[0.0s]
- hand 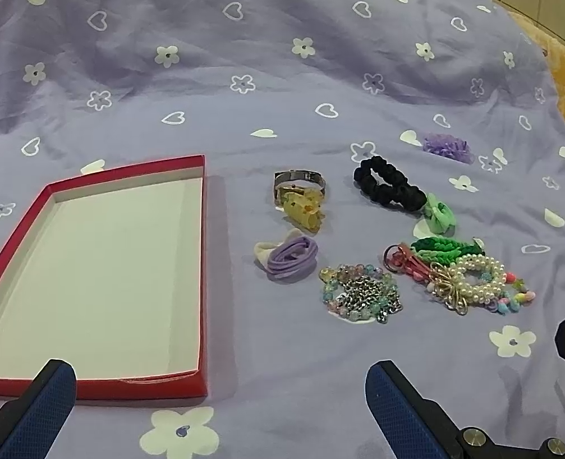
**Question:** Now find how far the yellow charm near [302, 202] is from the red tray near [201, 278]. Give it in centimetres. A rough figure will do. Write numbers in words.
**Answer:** fourteen centimetres

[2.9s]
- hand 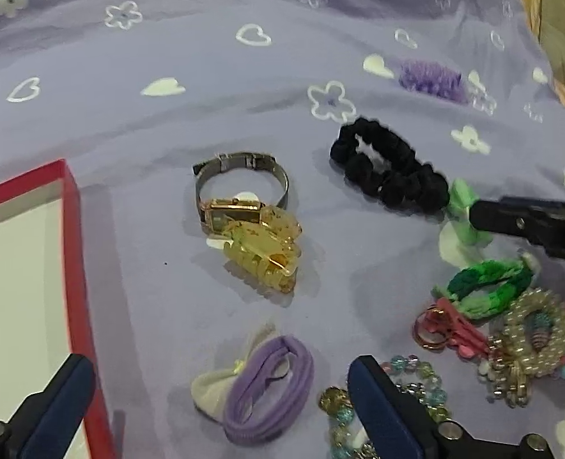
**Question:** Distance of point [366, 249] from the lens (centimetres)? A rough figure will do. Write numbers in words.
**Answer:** twenty centimetres

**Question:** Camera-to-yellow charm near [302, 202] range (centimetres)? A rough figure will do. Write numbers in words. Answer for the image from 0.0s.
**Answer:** thirty-three centimetres

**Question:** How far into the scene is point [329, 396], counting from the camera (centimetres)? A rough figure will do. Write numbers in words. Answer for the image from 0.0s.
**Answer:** nineteen centimetres

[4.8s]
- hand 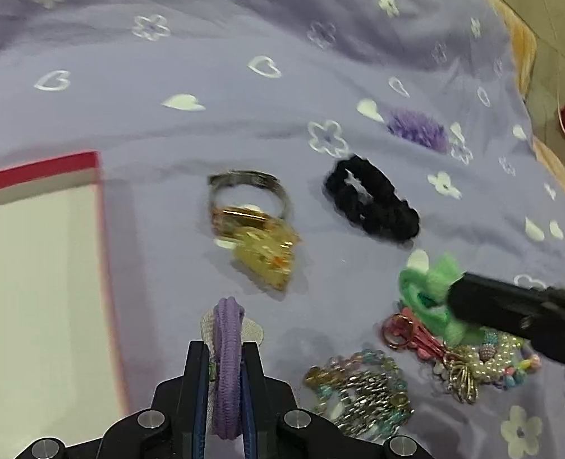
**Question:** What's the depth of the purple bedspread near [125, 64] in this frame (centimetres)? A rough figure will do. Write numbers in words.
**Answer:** thirty-two centimetres

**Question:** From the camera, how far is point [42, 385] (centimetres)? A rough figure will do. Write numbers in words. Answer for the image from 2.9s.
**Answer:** thirteen centimetres

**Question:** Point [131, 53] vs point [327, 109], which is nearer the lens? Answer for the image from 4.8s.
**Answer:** point [131, 53]

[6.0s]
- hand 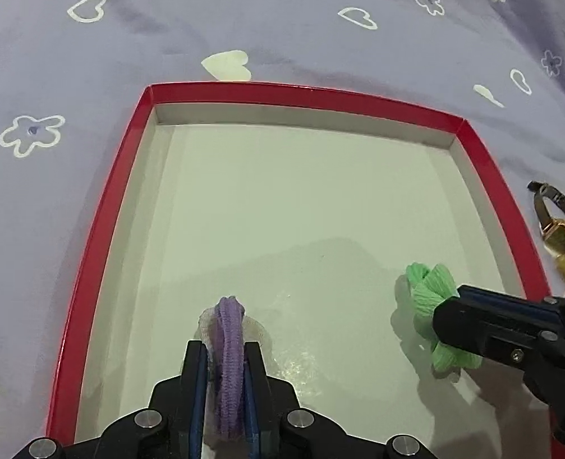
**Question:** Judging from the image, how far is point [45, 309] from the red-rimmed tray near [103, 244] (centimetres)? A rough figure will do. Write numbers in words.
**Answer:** four centimetres

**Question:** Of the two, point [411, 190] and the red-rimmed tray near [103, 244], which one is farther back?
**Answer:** point [411, 190]

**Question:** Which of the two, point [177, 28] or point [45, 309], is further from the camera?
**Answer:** point [177, 28]

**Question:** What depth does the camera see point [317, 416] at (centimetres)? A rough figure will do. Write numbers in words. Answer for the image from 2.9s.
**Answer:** fourteen centimetres

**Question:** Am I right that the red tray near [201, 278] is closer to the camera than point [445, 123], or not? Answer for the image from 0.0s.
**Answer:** yes

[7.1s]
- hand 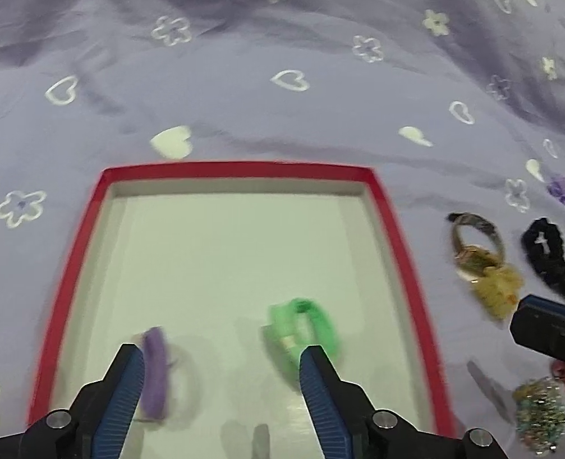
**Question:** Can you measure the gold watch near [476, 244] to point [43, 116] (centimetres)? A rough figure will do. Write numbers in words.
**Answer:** forty-two centimetres

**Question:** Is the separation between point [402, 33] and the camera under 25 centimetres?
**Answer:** no

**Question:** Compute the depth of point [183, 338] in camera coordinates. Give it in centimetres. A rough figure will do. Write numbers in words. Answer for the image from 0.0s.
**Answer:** twenty-two centimetres

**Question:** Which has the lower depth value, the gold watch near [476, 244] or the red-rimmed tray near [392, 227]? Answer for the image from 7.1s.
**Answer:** the red-rimmed tray

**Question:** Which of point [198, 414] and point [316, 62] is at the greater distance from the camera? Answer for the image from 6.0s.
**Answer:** point [316, 62]

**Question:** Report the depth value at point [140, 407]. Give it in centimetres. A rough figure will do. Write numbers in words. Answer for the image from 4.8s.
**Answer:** fourteen centimetres

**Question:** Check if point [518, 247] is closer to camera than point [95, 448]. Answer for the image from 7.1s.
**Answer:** no

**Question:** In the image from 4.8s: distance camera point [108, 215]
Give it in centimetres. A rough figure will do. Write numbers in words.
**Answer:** twenty-two centimetres

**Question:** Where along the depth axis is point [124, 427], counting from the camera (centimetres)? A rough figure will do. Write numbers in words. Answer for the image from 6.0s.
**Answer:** seven centimetres

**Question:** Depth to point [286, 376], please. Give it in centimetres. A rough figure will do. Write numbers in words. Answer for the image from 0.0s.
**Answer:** twenty centimetres

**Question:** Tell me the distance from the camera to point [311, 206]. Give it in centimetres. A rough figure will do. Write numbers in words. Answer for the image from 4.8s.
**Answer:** twenty-seven centimetres

